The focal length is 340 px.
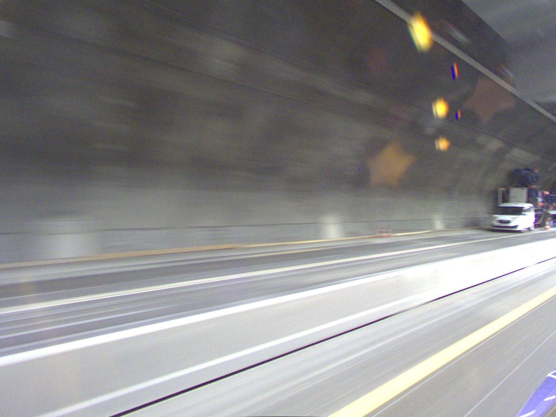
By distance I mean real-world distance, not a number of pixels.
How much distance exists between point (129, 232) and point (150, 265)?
1.84 metres

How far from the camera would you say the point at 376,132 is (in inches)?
598

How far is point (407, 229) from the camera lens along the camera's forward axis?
61.9 feet

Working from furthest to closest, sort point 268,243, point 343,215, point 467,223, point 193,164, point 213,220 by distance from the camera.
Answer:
1. point 467,223
2. point 343,215
3. point 268,243
4. point 213,220
5. point 193,164

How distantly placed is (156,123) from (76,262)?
13.3 feet

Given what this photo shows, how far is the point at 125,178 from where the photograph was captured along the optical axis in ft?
31.8

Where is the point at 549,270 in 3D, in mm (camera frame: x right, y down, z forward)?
(6393, 1415, 8070)

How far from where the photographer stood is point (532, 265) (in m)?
8.80

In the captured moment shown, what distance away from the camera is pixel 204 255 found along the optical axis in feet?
32.5

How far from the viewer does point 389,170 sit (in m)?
17.4

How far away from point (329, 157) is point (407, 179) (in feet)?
21.6

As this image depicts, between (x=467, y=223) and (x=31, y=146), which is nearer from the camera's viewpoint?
(x=31, y=146)

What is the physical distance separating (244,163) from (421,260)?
6.38 meters

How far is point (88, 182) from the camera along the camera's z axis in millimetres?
9064

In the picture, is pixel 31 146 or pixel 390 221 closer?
pixel 31 146

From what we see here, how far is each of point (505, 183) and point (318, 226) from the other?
2170 centimetres

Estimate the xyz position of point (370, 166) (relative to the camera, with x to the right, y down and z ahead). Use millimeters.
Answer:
(4403, -1927, 16268)

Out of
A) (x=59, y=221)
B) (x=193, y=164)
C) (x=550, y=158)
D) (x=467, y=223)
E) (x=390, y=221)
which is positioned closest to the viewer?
(x=59, y=221)

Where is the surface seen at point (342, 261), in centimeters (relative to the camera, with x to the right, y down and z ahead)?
(174, 137, 922)

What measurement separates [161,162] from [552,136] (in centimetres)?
2893

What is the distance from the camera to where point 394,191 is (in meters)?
18.2

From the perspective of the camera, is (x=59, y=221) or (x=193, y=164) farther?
(x=193, y=164)

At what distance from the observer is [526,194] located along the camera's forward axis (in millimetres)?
25867
